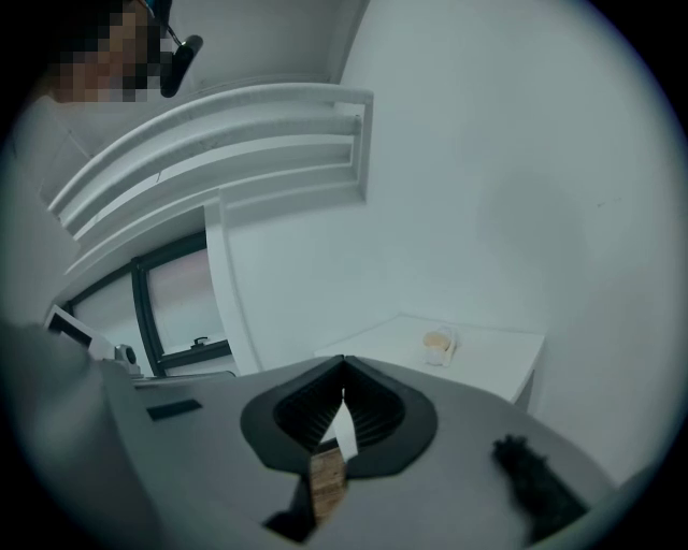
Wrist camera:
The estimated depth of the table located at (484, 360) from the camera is 33.8 cm.
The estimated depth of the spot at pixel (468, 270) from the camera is 51.1 cm.
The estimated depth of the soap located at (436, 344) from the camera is 44.9 cm.
